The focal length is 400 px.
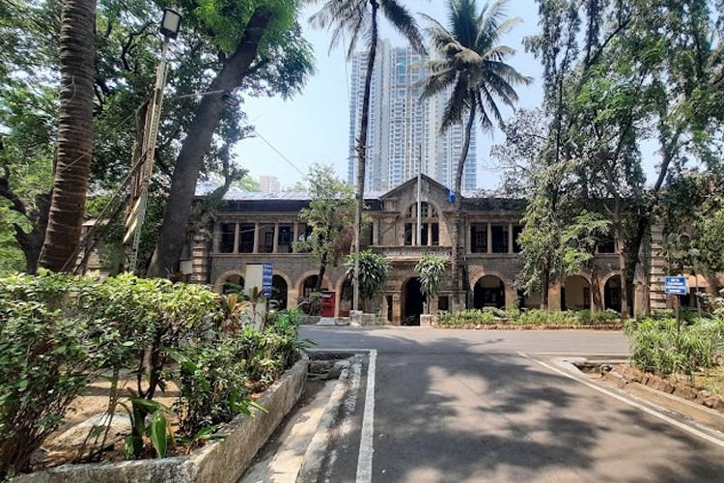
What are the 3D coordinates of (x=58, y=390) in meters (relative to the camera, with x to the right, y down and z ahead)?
(-2.06, 1.01, 2.68)

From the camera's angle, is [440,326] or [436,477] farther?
[440,326]

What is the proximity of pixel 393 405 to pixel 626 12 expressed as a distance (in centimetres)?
1869

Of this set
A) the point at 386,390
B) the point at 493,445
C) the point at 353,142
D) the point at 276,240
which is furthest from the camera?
the point at 276,240

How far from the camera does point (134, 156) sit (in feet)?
20.8

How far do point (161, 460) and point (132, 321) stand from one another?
109cm

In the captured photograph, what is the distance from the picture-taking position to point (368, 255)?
63.4 feet

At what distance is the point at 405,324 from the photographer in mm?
22953

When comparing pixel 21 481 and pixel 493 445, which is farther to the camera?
pixel 493 445

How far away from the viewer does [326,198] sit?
2008cm

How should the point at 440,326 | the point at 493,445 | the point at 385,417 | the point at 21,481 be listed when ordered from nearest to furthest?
the point at 21,481 → the point at 493,445 → the point at 385,417 → the point at 440,326

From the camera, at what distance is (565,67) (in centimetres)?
1816

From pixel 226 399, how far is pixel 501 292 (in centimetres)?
2339

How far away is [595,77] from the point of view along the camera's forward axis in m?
15.9

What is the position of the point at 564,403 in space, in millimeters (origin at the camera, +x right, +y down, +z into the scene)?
(2867, 2292, 5602)

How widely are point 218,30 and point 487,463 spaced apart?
32.0 ft

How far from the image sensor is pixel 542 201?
57.7ft

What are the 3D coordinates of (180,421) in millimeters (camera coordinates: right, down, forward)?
(-1723, 1704, 3740)

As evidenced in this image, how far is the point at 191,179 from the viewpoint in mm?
8438

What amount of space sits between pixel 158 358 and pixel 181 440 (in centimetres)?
85

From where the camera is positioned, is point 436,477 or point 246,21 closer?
point 436,477

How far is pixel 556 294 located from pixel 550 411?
1882 centimetres

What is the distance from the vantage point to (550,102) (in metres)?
18.7
